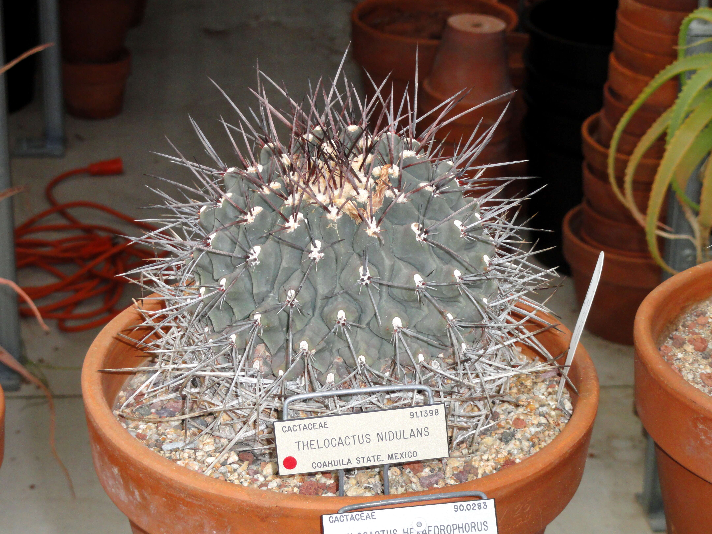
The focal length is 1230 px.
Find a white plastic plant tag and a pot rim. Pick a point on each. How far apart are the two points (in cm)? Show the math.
White plastic plant tag: at (361, 438), depth ≈ 62.2 cm
Pot rim: at (310, 502), depth ≈ 61.3 cm
Difference across the image ≈ 4.0 cm
Depth difference = 62.2 - 61.3 = 0.9 cm
Total distance = sqrt(difference across the image^2 + depth difference^2) = sqrt(4.0^2 + 0.9^2) = 4.1 cm
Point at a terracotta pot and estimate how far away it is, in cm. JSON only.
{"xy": [612, 283], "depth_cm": 109.0}
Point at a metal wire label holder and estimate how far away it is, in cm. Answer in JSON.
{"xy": [358, 392], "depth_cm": 62.5}
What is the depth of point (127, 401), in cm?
69.9
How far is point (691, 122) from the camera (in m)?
0.769
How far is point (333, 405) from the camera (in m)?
0.652
